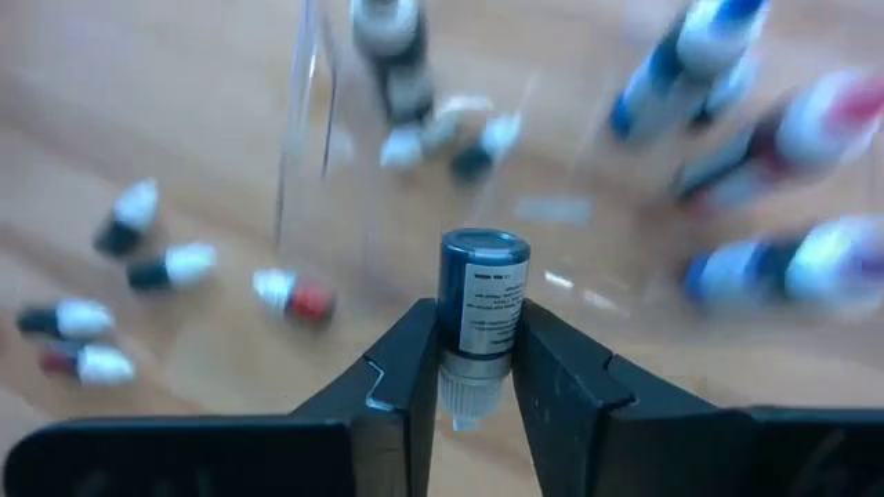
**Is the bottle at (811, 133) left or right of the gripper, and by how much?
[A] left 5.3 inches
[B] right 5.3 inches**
B

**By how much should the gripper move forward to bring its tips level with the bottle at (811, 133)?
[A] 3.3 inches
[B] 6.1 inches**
A

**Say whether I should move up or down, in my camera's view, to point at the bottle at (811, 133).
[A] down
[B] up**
B

